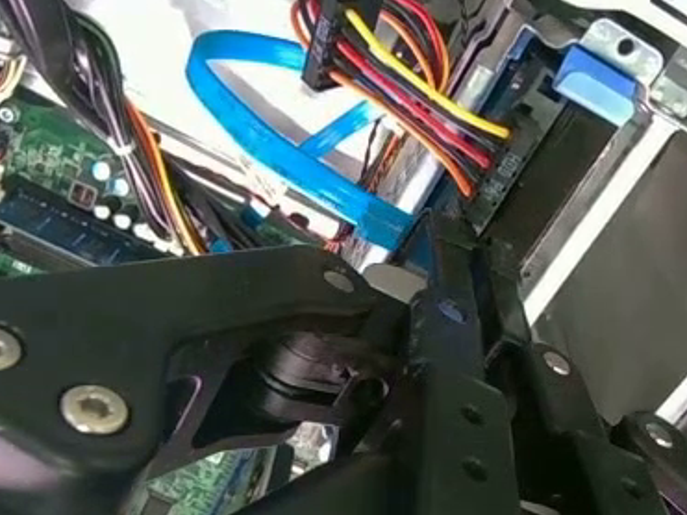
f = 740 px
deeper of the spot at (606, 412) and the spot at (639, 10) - The spot at (606, 412).
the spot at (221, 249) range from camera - 29.3 cm.
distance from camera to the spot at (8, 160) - 32.9 cm.
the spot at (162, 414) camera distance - 7.8 cm.
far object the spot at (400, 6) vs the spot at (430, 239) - The spot at (400, 6).
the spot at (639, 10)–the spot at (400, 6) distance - 7.7 cm.
